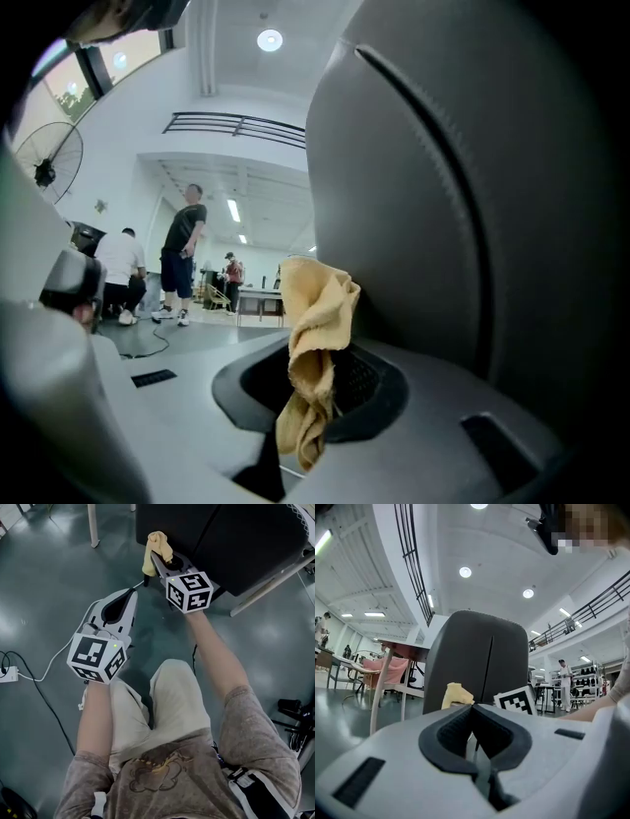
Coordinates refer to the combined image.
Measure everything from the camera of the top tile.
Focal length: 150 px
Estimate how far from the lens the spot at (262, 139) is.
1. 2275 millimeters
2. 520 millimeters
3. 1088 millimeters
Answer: 1. 2275 millimeters
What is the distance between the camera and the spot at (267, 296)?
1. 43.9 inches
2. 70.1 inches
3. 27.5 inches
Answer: 2. 70.1 inches
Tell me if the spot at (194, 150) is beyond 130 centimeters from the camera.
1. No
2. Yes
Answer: 2. Yes
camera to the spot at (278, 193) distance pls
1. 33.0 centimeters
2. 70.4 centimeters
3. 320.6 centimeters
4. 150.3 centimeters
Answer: 3. 320.6 centimeters
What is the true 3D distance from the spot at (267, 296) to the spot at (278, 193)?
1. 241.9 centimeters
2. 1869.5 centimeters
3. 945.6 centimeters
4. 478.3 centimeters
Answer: 1. 241.9 centimeters
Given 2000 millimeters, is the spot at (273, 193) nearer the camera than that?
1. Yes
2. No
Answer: 2. No
